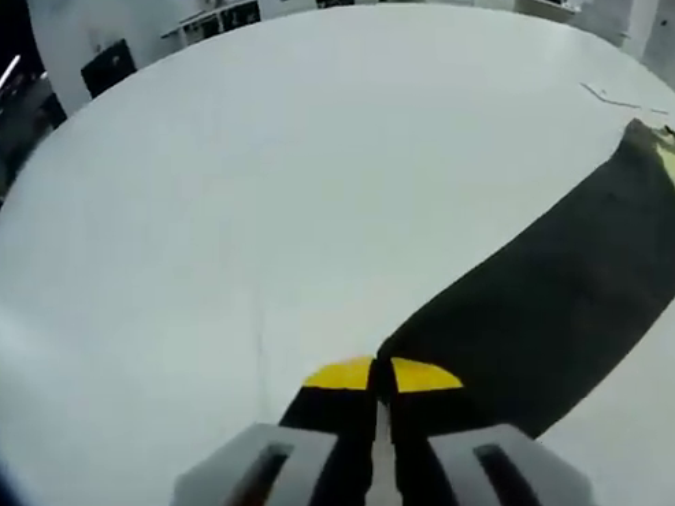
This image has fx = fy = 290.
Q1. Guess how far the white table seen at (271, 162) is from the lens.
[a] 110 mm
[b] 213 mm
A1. b

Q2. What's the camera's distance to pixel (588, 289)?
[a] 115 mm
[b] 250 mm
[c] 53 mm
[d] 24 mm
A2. a

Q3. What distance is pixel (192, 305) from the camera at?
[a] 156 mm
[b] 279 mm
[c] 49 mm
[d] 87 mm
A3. a

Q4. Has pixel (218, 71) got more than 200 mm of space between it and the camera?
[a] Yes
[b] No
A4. a

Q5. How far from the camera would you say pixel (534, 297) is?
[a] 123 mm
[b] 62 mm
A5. a

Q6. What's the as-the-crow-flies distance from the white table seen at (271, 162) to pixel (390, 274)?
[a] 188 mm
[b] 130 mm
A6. b

